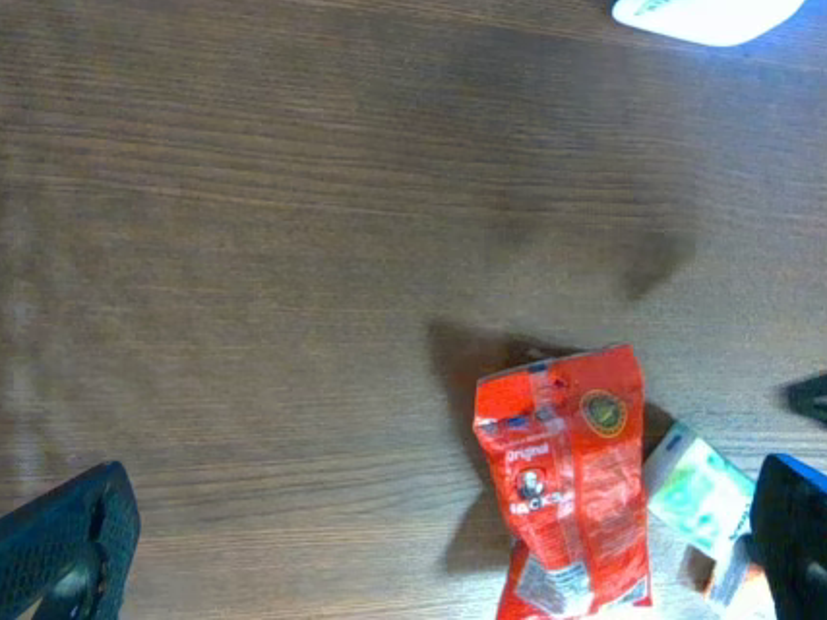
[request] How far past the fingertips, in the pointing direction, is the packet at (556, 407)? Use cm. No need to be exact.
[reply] 21cm
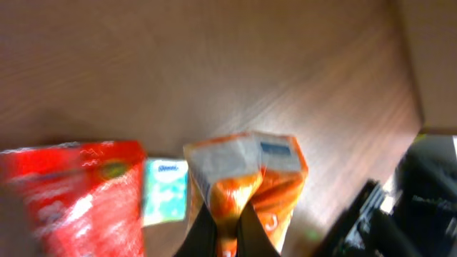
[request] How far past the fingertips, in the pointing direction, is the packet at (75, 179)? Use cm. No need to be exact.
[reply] 12cm
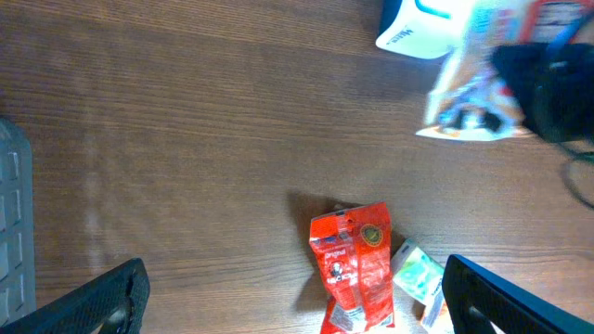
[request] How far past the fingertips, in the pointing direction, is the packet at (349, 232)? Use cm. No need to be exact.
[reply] 21cm
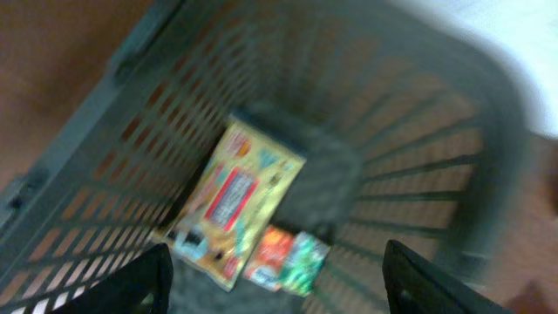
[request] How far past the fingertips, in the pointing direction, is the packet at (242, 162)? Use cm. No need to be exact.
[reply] 25cm
